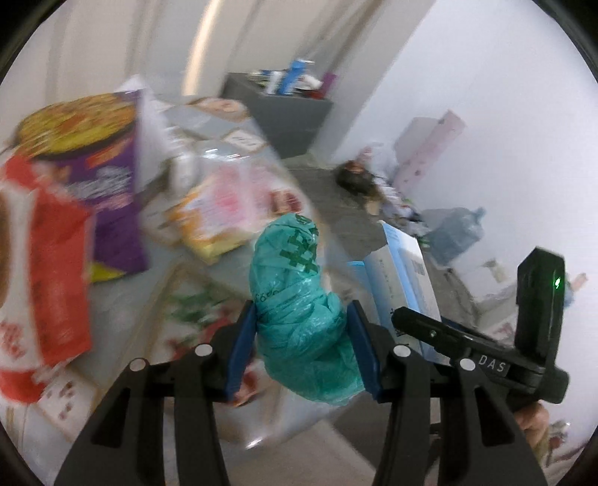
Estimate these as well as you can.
From the camera, how far is point x=213, y=79? Say it as you would aloud.

Seventy-nine centimetres

Say the depth of point x=198, y=236. Say it as you would aloud.

Nineteen centimetres

distance camera point x=326, y=174
Say it as you would aloud.

One hundred thirty-four centimetres

Camera-to-point x=370, y=78 range? Say it as you would aloud.

Ninety-eight centimetres

